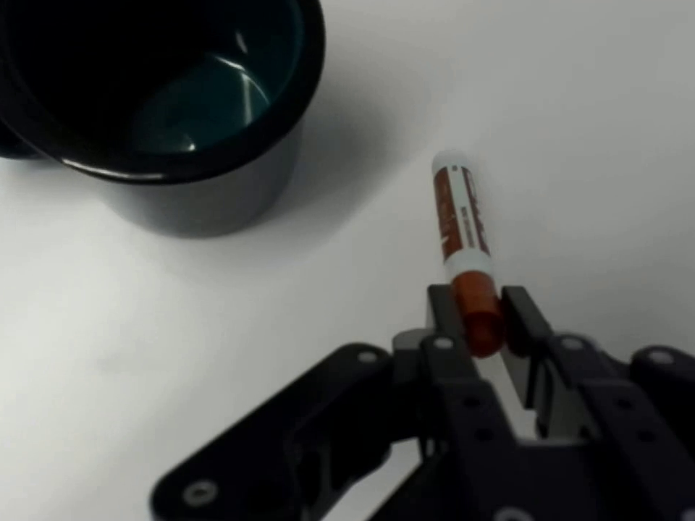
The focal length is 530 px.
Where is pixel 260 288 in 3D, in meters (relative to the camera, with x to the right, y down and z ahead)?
(-0.039, 0.013, 0.243)

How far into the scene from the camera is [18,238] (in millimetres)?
232

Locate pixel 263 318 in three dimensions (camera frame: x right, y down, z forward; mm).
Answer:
(-38, 26, 240)

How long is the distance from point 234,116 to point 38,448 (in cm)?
15.5

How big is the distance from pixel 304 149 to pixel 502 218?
10.6 cm

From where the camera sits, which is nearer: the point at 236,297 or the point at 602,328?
the point at 236,297

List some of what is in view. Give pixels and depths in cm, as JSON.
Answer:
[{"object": "barrel", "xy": [464, 210], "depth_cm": 20.4}]

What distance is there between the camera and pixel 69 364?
22.4 centimetres

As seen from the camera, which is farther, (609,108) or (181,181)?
(609,108)

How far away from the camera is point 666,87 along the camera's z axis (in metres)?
0.30

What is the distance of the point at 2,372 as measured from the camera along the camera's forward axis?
0.22 metres

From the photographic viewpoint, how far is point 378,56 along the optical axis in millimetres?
276

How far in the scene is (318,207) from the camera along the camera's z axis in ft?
0.83

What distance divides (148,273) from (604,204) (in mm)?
232

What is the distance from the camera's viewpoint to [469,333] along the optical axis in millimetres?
158

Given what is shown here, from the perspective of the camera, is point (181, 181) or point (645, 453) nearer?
point (645, 453)

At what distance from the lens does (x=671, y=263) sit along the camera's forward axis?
0.28 metres

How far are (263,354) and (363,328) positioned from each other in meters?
0.05
